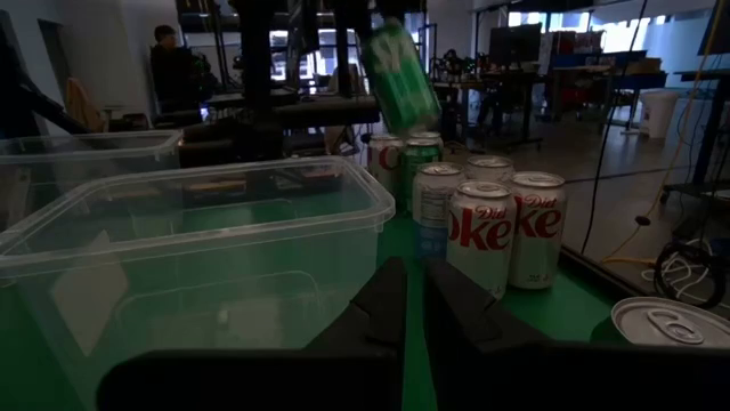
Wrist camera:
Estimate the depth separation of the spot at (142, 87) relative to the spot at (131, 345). Looks like 3.81 m.
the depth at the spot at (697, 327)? Maybe 0.16 m.
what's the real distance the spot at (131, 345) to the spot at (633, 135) Straight line: 5.64 m.
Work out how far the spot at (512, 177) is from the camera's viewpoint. Close to 0.39 m.
